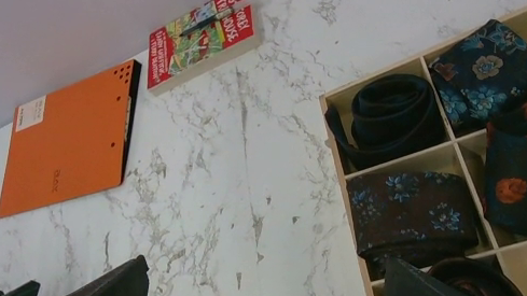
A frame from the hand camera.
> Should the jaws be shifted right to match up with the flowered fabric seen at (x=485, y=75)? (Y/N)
Y.
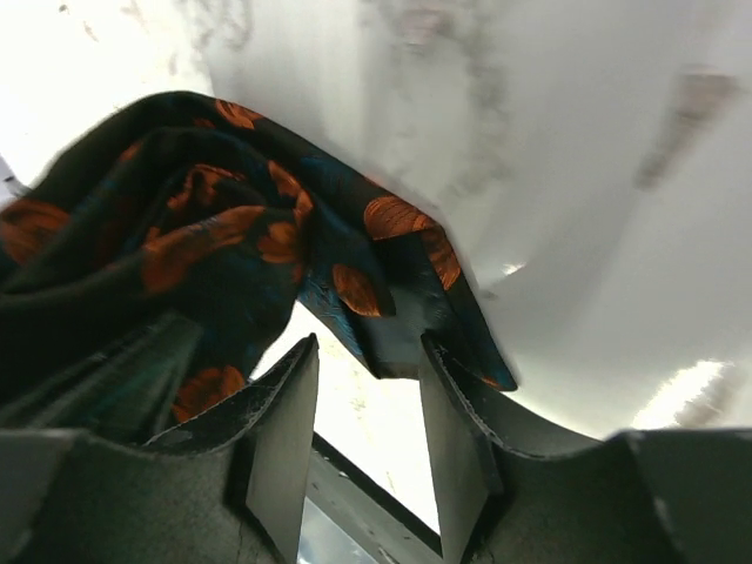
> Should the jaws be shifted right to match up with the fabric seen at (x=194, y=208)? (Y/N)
N.
